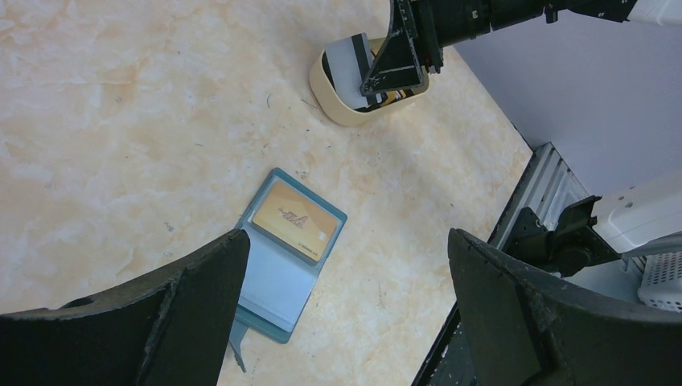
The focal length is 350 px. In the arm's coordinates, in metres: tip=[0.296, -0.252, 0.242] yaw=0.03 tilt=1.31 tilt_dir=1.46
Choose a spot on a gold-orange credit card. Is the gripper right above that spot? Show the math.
Gold-orange credit card: pixel (289, 216)
Going straight down, the gripper lands at: (239, 295)
Error right in the image ≈ 0.042 m
Error up in the image ≈ 0.085 m
Image right, in the arm's axes = (cos(yaw), sin(yaw)) = (cos(0.03), sin(0.03)) = (1.000, 0.030)
Image up, in the arm's axes = (-sin(yaw), cos(yaw)) = (-0.030, 1.000)
Move = error right * image right + error up * image up = 0.042 * (1.000, 0.030) + 0.085 * (-0.030, 1.000) = (0.039, 0.086) m
Goal = tip + move = (0.296, -0.252) + (0.039, 0.086) = (0.335, -0.166) m
Length of the move = sqrt(0.039^2 + 0.086^2) = 0.094 m
Lined up (within 0.02 m)? 0.094 >= 0.02, so no
